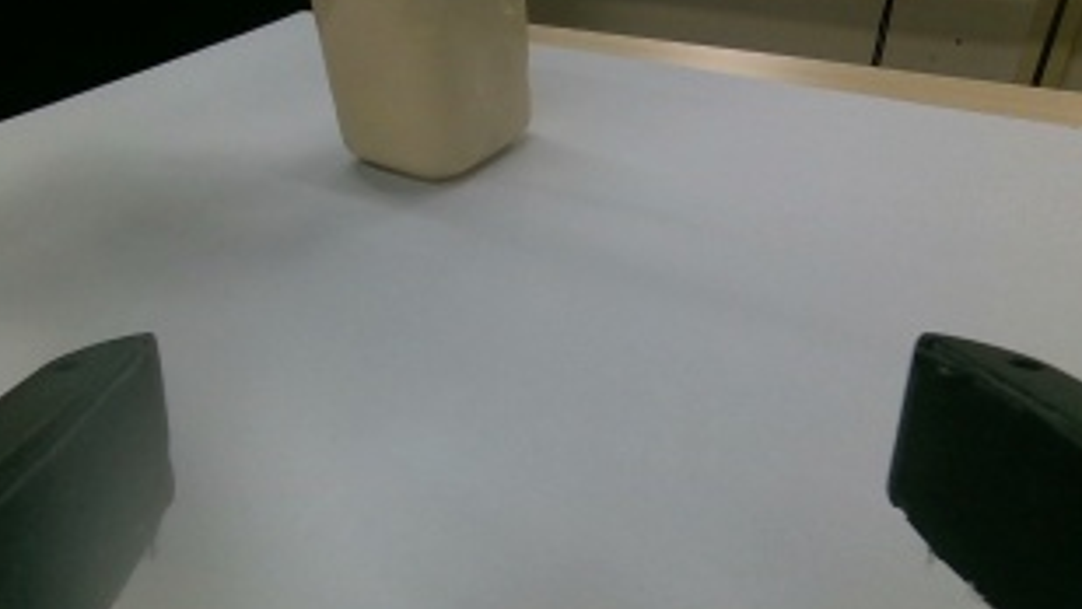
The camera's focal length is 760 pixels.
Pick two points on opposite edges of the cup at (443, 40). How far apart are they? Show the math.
Actual size ≈ 10.1 cm
Edges: (324, 65), (526, 23)
Size in pixels = √((526 − 324)² + (65 − 23)²) = 206 px
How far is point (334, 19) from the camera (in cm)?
35.3
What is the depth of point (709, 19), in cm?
150.5
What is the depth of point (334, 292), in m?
0.311
